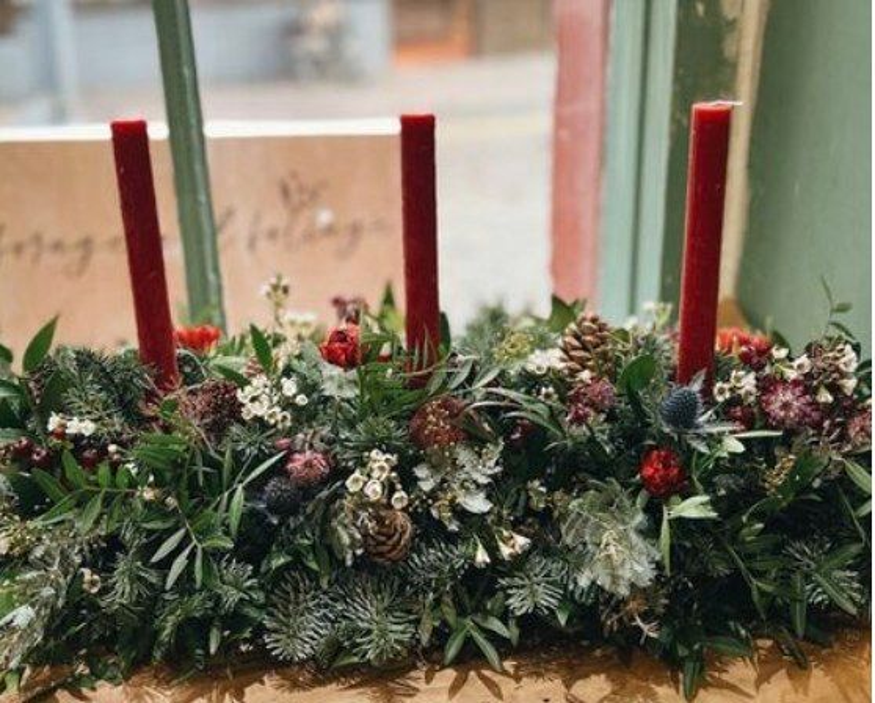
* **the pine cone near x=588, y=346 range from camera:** 119.4 centimetres
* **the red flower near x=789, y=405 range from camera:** 114.6 centimetres
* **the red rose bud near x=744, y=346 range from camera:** 124.2 centimetres
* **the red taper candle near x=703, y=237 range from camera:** 112.6 centimetres
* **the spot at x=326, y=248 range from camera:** 163.6 centimetres
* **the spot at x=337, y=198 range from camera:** 161.9 centimetres
